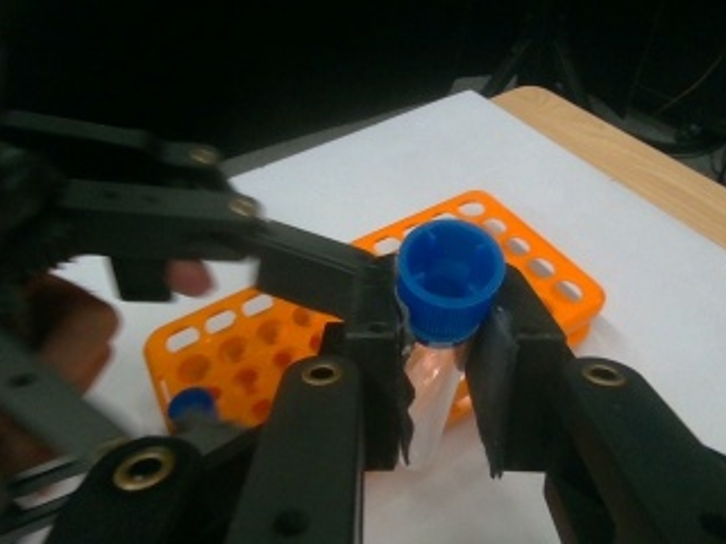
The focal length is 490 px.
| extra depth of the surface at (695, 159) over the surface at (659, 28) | 203 mm |
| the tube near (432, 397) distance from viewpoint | 98 mm |
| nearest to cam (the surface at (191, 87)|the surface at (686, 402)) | The surface at (686, 402) |
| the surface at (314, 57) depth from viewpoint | 1003 mm |
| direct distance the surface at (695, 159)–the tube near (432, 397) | 1703 mm |
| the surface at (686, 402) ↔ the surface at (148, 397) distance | 326 mm |
